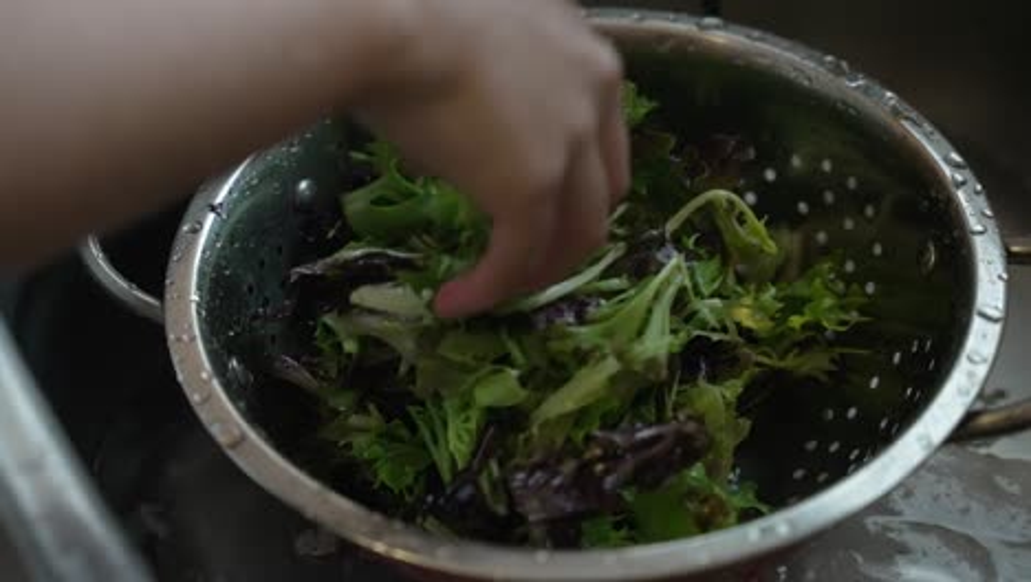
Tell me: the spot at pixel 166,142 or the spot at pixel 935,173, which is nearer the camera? the spot at pixel 166,142
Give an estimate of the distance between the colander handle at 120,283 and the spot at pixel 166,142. 6.4 inches
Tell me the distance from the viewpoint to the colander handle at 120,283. 24.6 inches
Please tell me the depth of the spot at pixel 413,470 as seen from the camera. 24.7 inches
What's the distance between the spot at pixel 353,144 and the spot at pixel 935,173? 7.7 inches
